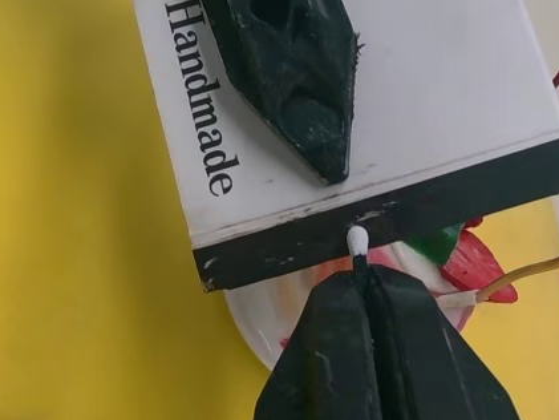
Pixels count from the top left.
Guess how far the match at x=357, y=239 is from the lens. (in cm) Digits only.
11.3

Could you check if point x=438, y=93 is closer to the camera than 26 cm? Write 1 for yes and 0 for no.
1

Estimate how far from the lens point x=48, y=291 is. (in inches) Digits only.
7.1

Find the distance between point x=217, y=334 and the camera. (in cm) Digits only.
20.9

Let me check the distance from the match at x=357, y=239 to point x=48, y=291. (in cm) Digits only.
11.8

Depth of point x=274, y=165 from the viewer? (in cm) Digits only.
12.0

